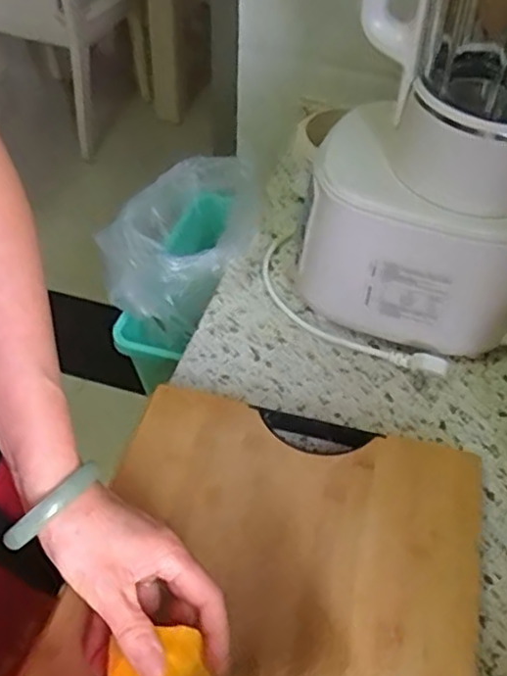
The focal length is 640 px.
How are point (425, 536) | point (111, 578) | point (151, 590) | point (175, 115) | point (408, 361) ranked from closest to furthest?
point (111, 578) < point (151, 590) < point (425, 536) < point (408, 361) < point (175, 115)

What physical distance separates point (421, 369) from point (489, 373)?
8.0cm

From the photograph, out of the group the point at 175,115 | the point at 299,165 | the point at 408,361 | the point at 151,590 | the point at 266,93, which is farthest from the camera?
the point at 175,115

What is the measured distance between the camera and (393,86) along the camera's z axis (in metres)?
0.819

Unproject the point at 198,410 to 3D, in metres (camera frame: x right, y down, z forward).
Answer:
(-0.047, 0.064, 0.558)

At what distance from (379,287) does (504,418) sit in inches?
6.88

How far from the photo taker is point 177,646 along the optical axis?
38.1 cm

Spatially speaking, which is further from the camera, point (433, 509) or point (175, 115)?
point (175, 115)

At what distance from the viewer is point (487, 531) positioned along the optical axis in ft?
1.697

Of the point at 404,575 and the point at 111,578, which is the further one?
the point at 404,575

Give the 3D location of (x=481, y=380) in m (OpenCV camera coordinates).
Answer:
(0.229, 0.043, 0.627)

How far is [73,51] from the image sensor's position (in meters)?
1.860

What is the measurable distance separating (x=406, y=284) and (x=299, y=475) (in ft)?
0.654

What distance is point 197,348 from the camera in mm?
640

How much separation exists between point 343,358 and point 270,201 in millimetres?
268

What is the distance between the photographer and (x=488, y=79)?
53.7cm

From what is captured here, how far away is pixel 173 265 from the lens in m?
0.638

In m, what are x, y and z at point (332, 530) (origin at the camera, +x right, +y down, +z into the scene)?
(0.061, 0.149, 0.489)

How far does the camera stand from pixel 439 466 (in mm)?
529

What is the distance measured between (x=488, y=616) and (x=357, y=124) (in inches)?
16.98

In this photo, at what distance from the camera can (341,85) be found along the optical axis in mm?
857

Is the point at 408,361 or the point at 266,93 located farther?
the point at 266,93

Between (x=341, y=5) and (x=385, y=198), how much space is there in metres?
0.363
